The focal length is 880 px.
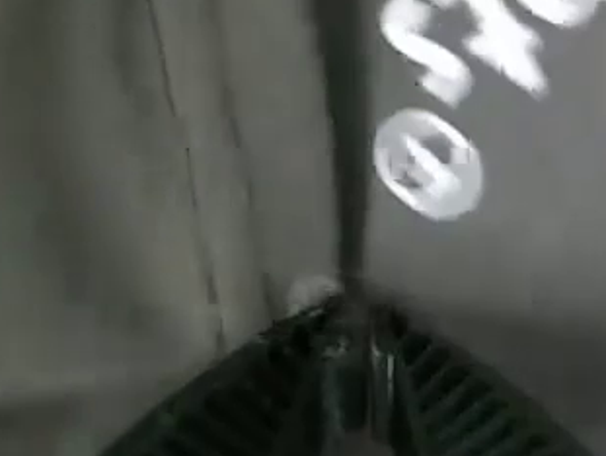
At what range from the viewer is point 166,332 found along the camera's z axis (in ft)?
0.466

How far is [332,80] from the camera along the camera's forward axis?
0.133 meters

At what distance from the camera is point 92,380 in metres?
0.145

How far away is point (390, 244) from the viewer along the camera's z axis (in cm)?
13.7

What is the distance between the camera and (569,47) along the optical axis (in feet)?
0.420

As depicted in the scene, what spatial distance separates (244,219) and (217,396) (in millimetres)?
35

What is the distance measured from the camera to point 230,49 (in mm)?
132

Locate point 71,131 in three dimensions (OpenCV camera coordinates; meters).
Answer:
(-0.035, -0.015, 0.138)

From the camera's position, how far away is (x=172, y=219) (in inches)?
5.44

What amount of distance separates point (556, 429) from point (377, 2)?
0.066 m

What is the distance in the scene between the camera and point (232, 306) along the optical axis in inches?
5.51

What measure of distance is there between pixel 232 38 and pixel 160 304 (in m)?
0.043

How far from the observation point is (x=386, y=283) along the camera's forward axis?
0.138 meters

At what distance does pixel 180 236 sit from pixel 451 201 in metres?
0.042

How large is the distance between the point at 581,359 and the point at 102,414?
76mm

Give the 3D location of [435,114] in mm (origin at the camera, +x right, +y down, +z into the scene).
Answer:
(20, -17, 132)

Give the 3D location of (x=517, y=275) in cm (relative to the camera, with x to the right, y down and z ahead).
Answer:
(3.3, 0.7, 13.5)
